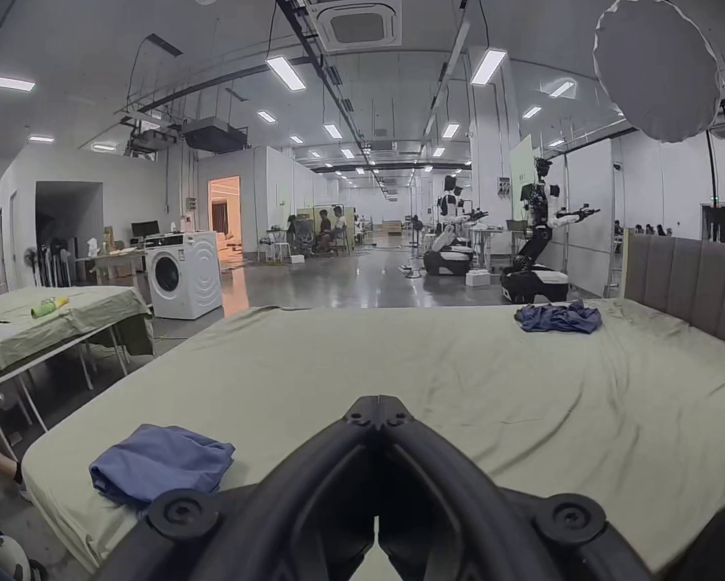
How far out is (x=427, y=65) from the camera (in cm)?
557.0

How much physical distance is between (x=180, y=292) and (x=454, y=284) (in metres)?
3.32

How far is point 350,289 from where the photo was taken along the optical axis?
3.88m

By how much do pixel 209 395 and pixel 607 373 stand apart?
3.186 ft

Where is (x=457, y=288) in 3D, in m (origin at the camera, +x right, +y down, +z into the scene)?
(1.213, -0.020, 3.487)

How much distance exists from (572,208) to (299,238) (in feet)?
19.50

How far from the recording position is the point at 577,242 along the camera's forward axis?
9.260ft

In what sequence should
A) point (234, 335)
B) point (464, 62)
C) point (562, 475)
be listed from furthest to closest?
point (464, 62) → point (234, 335) → point (562, 475)

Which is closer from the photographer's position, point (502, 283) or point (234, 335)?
point (234, 335)

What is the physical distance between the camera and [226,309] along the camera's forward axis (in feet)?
10.13

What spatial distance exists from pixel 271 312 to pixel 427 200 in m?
7.28

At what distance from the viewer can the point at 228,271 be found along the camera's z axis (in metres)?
5.70

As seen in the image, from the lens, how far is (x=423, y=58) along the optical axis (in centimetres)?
530.6

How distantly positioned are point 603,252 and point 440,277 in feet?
7.85

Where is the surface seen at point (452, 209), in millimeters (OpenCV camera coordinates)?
(1455, -1302, 4288)

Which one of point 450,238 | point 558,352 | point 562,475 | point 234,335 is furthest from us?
point 450,238

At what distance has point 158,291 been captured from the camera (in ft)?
7.91

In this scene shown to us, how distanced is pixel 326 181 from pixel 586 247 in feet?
23.30

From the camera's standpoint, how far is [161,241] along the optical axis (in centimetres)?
230.9

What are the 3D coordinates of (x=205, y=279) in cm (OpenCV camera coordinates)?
(-162.9, -9.9, 265.4)

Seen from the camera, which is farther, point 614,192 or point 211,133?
point 211,133

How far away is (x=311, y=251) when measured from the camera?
23.084 ft
